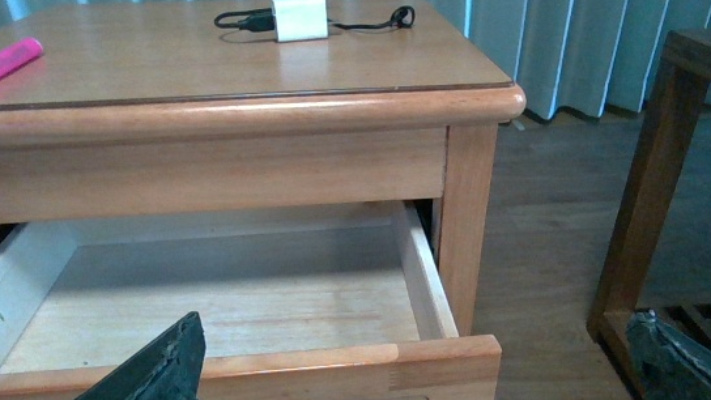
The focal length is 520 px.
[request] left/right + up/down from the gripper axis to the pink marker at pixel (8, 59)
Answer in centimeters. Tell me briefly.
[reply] Shift 28.9cm to the left and 3.1cm down.
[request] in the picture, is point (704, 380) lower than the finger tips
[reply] Yes.
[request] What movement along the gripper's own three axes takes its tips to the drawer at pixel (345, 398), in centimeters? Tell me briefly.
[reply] Move 1.9cm to the left, 16.3cm down and 11.9cm forward.
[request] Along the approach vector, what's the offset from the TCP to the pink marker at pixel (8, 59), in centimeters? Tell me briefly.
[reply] 33.1cm from the fingertips.
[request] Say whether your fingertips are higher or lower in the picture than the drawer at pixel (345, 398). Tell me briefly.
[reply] The fingertips are higher in the picture.
